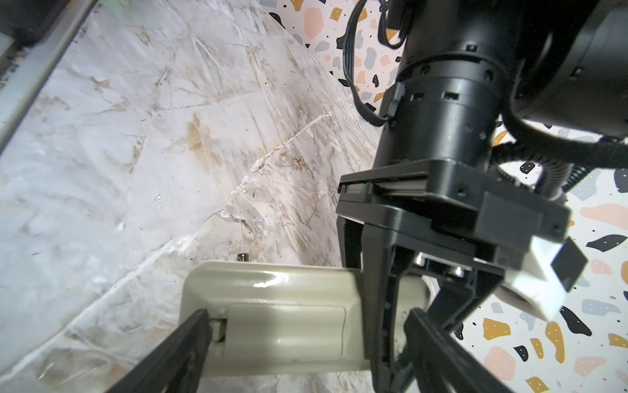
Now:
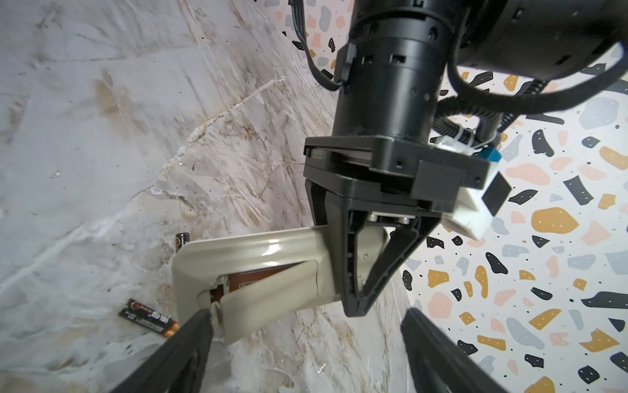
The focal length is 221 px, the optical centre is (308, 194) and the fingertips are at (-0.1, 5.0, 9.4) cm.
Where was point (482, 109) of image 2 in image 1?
[546, 157]
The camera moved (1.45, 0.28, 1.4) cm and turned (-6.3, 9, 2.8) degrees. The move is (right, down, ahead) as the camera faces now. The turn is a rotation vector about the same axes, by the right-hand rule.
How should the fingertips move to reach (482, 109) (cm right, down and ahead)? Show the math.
In image 1: (546, 157)
Lens distortion: small, but non-square pixels can throw off triangulation
Depth by eye ≈ 11.6 cm
Right of the camera ≈ 9.1 cm
Down from the camera ≈ -4.2 cm
From the fingertips = (right, down, depth) − fingertips = (9.1, -4.2, 11.6) − (-0.1, 5.0, 9.4) = (9.2, -9.2, 2.2) cm
Would closing now pinch that exact spot? no
